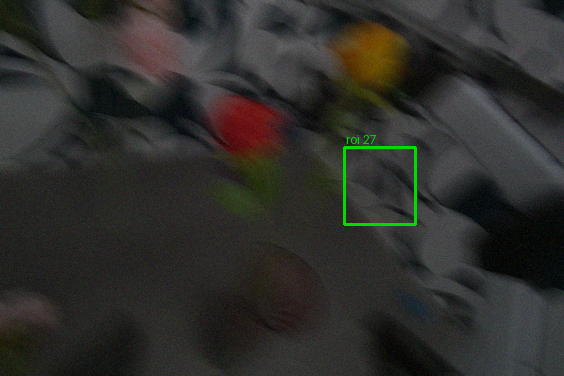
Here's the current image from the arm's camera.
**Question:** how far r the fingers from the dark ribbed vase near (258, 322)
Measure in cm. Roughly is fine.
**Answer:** About 17 cm

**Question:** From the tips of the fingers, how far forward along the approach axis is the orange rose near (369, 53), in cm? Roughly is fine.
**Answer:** About 25 cm

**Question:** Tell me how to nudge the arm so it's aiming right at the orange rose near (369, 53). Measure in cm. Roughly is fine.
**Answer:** 13 cm right, 9 cm up

